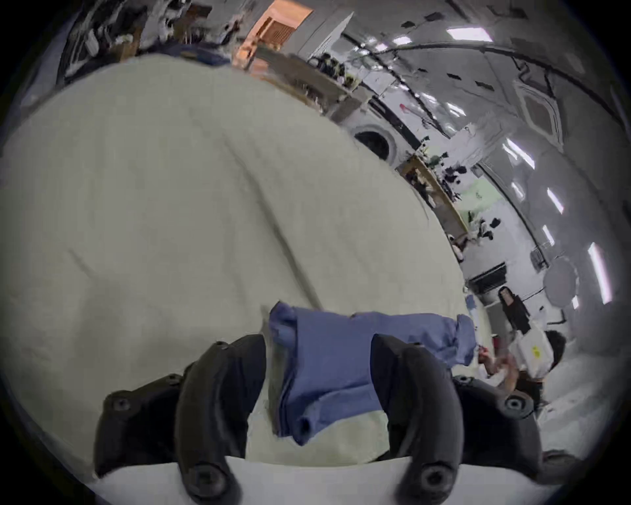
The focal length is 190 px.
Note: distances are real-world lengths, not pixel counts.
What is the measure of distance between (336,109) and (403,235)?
139.0cm

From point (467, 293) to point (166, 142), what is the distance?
128.8 cm

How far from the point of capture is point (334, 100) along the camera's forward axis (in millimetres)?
1161

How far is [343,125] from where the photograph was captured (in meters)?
1.155

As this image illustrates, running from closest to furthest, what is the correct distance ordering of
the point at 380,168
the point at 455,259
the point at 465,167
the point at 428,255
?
1. the point at 428,255
2. the point at 380,168
3. the point at 455,259
4. the point at 465,167

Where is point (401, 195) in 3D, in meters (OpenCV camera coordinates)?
(0.330, -0.225, 0.656)

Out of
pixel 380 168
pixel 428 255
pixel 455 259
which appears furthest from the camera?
pixel 455 259

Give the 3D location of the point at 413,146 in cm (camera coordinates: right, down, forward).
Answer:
(77.1, -83.7, 119.1)

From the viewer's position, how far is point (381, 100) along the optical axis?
3.070 feet

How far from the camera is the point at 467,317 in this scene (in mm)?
593

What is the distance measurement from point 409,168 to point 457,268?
3.209 ft

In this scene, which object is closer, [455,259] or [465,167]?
[455,259]

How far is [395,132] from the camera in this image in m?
1.116

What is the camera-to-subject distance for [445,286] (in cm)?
52.5

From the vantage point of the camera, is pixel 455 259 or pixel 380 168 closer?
pixel 380 168

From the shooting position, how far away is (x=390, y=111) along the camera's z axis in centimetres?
98.7

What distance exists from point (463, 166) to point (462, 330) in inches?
184.51

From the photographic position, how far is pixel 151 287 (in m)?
0.106

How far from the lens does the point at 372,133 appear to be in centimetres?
116.8

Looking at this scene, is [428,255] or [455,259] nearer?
[428,255]

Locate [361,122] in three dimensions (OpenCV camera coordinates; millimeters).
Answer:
(317, -917, 1088)

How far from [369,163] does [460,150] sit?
22.777 feet

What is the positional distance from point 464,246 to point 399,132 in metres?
3.651
